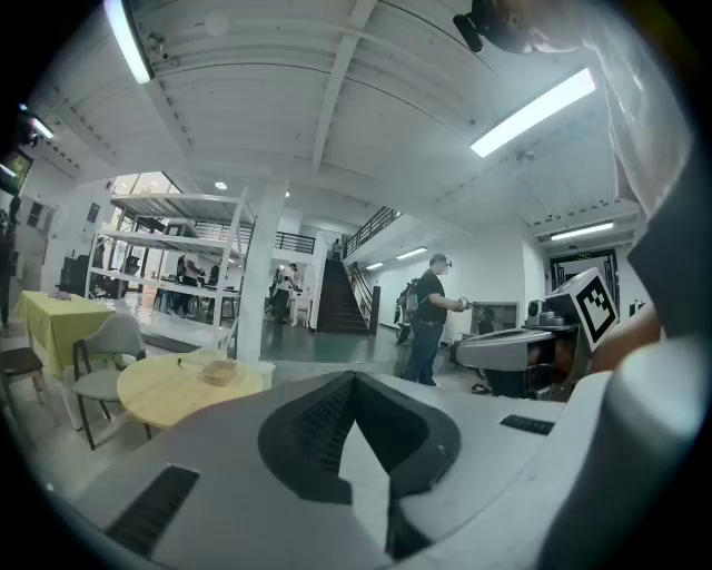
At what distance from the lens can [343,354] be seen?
240.5 cm

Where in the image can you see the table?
(156, 390)

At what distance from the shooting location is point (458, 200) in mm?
2110

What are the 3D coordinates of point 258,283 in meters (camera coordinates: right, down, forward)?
(-1.069, 0.013, 1.667)

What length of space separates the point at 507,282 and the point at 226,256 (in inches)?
154.17

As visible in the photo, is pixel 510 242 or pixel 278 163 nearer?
pixel 278 163

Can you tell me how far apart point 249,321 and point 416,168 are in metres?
2.74

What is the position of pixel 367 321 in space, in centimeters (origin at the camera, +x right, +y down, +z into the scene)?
(30.8, 112.2, 471.3)

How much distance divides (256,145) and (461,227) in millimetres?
3594

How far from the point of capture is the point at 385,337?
156.77 inches

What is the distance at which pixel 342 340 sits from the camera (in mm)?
3311

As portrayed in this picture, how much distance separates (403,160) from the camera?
5.876ft

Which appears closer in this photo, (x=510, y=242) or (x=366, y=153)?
(x=366, y=153)

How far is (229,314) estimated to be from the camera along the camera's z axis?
376.6 centimetres

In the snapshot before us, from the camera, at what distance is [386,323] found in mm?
5868

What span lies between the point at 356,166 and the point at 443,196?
1.45 m

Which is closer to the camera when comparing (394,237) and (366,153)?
(366,153)

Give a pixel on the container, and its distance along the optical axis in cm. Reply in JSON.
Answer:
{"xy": [218, 371], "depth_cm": 55.0}

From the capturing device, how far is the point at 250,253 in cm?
163.8
